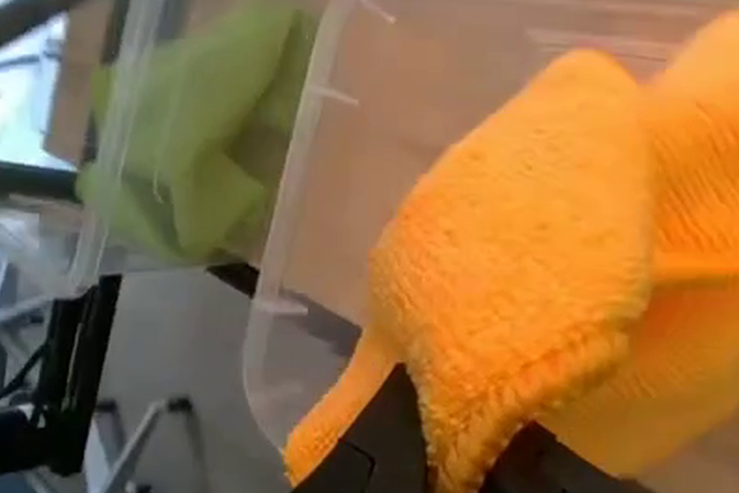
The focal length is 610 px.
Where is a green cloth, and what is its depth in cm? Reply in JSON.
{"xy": [224, 77], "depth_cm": 38.0}
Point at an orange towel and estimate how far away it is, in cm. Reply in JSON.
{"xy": [635, 247], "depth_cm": 9.3}
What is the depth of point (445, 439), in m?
0.081
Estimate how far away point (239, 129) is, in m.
0.403
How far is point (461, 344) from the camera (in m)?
0.089
